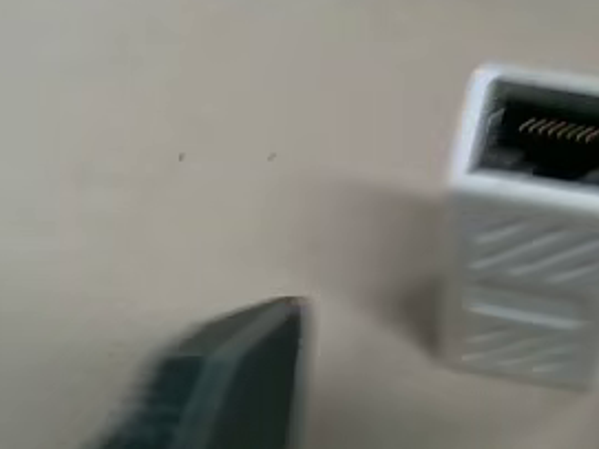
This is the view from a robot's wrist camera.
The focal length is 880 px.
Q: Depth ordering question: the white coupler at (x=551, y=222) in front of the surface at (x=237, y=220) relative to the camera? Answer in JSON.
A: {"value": true}
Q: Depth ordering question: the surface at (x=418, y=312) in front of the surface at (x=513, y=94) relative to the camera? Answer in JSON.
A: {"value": false}
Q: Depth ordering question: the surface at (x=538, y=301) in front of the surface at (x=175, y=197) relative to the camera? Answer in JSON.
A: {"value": true}
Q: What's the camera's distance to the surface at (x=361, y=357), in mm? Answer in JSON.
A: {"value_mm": 107}
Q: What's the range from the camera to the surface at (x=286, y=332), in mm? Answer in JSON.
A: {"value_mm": 100}
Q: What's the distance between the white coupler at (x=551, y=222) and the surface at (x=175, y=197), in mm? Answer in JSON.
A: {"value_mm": 60}
